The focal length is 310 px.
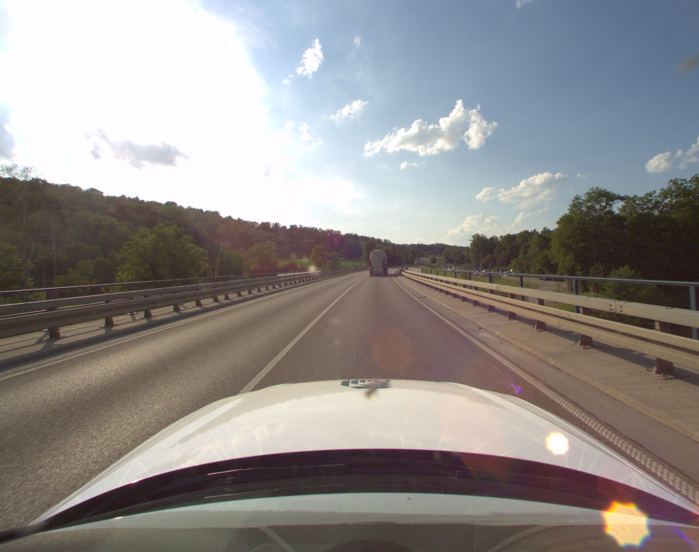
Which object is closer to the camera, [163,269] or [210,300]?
[210,300]

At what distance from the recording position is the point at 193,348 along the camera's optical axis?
6026mm

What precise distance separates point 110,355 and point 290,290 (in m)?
14.7

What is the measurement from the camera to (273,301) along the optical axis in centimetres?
1395

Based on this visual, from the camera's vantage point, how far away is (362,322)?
848 centimetres

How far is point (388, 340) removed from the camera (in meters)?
6.30

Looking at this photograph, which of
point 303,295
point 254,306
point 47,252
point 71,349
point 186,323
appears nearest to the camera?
point 71,349

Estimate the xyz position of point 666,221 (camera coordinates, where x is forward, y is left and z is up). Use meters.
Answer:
(63.86, -69.61, 11.87)

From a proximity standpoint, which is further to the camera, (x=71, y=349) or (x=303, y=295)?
(x=303, y=295)

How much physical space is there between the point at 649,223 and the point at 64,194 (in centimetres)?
9180

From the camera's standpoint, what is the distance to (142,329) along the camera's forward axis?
26.4 feet

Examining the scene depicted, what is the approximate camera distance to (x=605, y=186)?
189ft

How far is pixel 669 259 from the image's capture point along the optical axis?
5240 cm

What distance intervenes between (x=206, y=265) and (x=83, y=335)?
36.9 m

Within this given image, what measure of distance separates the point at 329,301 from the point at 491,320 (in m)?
7.20

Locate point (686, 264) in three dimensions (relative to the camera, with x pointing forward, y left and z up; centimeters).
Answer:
(6450, -7457, 258)

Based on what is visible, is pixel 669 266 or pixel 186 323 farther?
pixel 669 266

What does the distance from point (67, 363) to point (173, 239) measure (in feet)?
130

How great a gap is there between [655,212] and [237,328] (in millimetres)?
87870

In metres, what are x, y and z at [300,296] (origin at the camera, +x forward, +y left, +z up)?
(15.95, 2.51, -1.05)

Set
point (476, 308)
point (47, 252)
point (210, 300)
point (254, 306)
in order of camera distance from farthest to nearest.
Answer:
point (47, 252), point (210, 300), point (254, 306), point (476, 308)

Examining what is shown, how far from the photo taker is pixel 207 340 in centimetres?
670

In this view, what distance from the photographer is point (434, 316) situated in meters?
9.18
